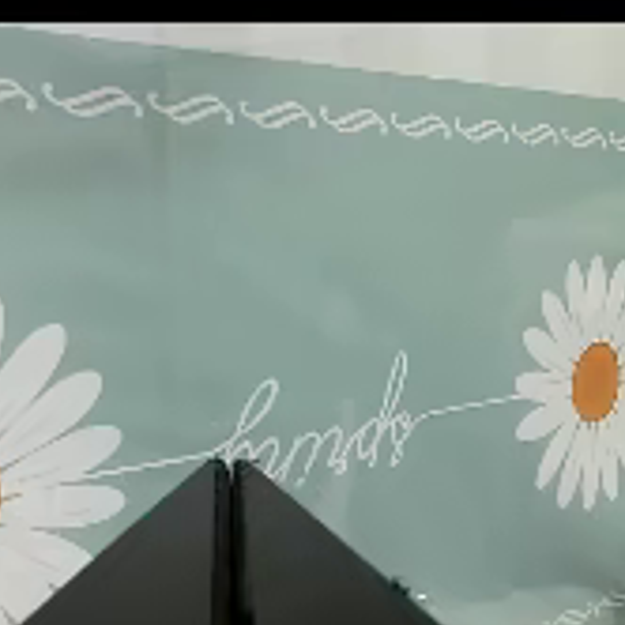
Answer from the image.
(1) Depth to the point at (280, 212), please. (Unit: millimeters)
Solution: 316
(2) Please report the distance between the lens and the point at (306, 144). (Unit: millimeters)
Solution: 322
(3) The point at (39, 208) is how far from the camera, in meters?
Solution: 0.260
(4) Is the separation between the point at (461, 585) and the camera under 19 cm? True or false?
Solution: False
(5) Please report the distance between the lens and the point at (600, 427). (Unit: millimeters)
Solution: 445
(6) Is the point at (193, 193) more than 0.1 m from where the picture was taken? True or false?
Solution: True
